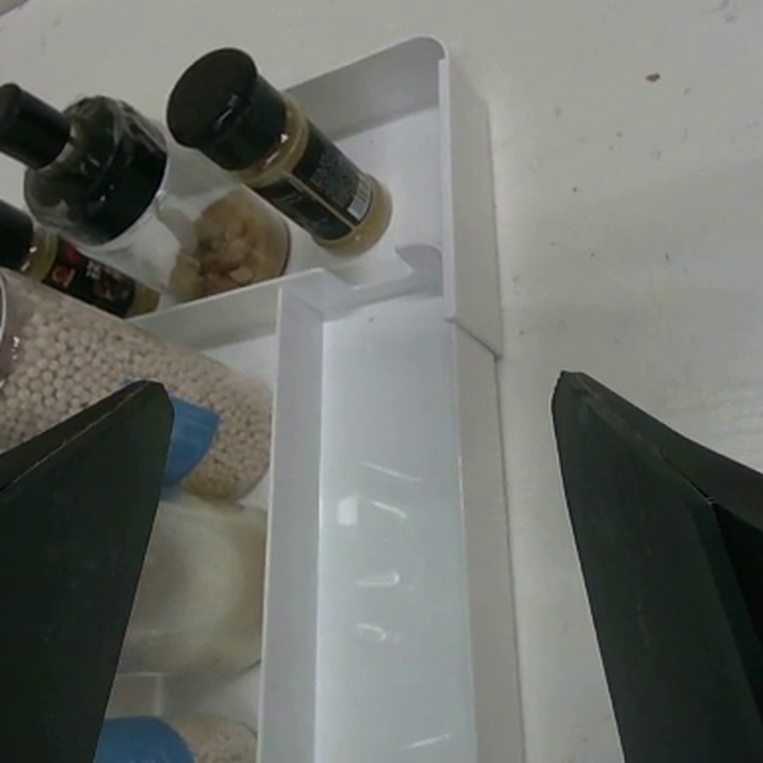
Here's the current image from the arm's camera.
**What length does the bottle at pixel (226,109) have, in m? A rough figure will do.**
0.11 m

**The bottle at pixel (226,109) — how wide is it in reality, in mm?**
34 mm

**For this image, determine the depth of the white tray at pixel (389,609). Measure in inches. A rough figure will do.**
11 in

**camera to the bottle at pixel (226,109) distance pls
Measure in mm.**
274 mm

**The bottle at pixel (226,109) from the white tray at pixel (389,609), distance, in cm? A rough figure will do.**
19 cm

